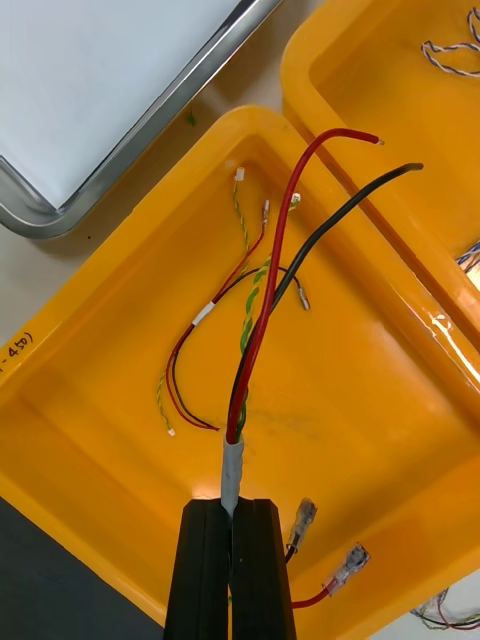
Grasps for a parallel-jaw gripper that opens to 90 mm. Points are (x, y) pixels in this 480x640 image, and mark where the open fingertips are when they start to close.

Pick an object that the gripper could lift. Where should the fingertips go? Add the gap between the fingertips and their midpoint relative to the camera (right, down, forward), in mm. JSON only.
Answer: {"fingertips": [[328, 188], [359, 227]], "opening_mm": 27, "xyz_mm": [61, -60, 214]}

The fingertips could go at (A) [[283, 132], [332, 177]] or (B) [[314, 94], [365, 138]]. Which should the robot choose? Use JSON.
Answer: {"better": "A", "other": "misses"}

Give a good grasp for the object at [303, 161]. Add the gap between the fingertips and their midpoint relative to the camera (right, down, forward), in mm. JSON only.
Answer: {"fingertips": [[284, 141], [324, 175]], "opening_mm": 27, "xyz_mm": [39, -85, 207]}

